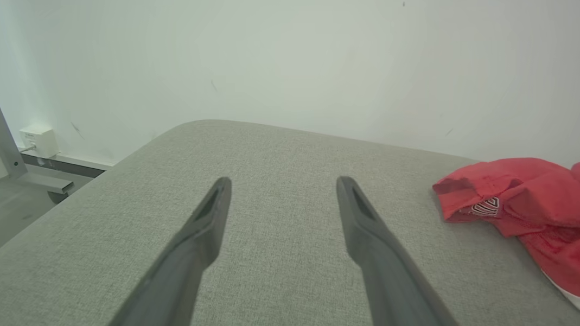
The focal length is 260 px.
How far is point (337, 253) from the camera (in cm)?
24.1
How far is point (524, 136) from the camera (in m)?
0.580
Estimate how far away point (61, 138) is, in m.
0.809
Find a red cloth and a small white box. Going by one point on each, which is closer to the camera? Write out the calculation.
Red cloth: at (554, 205), depth ≈ 21.2 cm
Small white box: at (38, 134), depth ≈ 77.3 cm
Comparison: 21.2 < 77.3
Closer to the camera: red cloth
